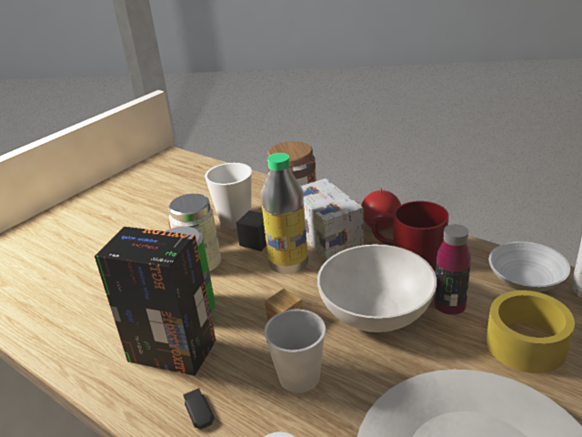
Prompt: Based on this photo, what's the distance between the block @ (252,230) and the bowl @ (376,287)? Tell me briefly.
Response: Straight-line distance, the block @ (252,230) to the bowl @ (376,287): 22.2cm.

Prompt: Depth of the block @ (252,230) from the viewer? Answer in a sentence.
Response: The range from the camera to the block @ (252,230) is 93.0cm.

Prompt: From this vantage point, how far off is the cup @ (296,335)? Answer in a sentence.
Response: Measured from the camera, the cup @ (296,335) is 71.2cm away.

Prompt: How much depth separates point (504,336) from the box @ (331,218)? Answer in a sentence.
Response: The difference in camera distance, the box @ (331,218) minus point (504,336), is 18.7cm.

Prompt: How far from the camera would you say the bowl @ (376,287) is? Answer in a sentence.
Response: The camera is separated from the bowl @ (376,287) by 83.5cm.

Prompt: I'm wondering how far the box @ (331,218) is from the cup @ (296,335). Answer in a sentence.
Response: Measured in 3D, the distance from the cup @ (296,335) to the box @ (331,218) is 22.1cm.

